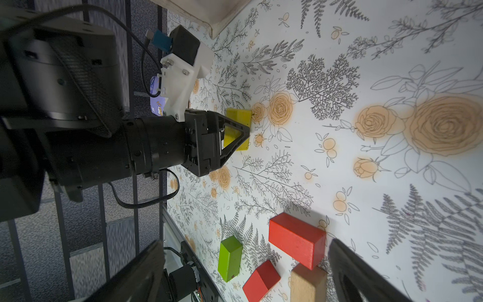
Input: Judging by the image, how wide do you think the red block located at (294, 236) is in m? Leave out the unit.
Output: 0.040
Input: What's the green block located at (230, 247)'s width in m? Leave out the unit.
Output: 0.040
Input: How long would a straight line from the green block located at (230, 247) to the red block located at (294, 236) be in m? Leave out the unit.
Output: 0.154
